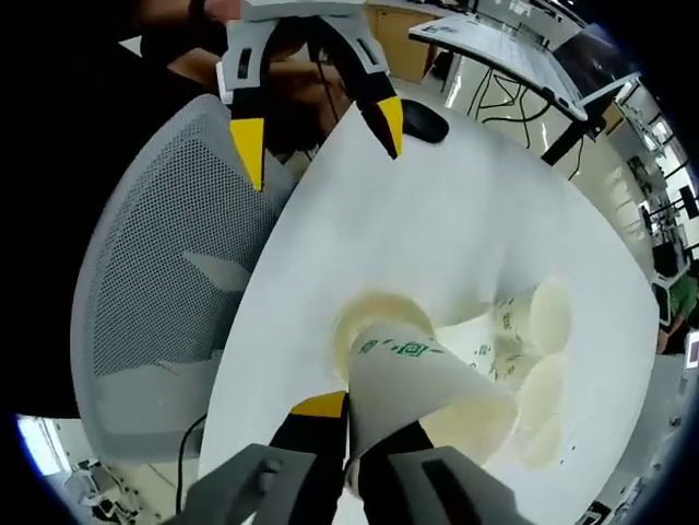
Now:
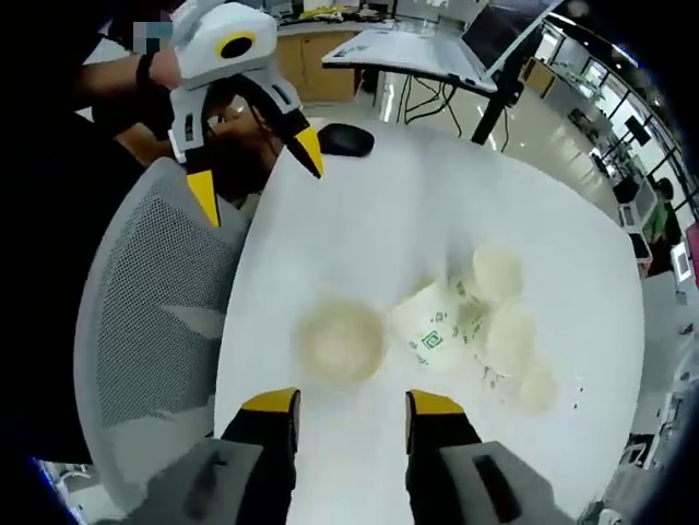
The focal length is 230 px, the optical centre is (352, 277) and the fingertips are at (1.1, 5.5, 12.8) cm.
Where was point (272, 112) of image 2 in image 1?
[353, 69]
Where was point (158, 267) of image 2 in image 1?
[184, 211]
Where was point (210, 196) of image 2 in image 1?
[257, 147]
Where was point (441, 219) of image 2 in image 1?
[503, 236]
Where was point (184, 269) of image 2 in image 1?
[212, 218]
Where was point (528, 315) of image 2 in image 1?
[561, 366]
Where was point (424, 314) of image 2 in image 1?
[469, 344]
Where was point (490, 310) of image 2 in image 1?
[532, 353]
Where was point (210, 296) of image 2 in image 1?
[237, 252]
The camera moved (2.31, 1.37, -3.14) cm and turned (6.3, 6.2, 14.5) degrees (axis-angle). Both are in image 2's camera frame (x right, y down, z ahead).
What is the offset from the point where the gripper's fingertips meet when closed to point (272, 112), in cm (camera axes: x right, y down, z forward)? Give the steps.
Match in image 1: (353, 69)
Lens distortion: too large to triangulate
Depth ≈ 16.0 cm
Right of the camera ≈ -7.3 cm
Down from the camera ≈ -15.1 cm
Offset = (right, down, depth) - fingertips = (-7.3, -15.1, 16.0) - (1.1, 5.5, 12.8) = (-8.4, -20.6, 3.2) cm
Is that point where the fingertips would close? no
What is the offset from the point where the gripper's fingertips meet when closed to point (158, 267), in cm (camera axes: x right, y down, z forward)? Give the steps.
Match in image 1: (184, 211)
Lens distortion: too large to triangulate
Depth ≈ 20.4 cm
Right of the camera ≈ -23.3 cm
Down from the camera ≈ -1.3 cm
Offset = (right, down, depth) - fingertips = (-23.3, -1.3, 20.4) - (1.1, 5.5, 12.8) = (-24.4, -6.8, 7.6) cm
Is that point where the fingertips would close? no
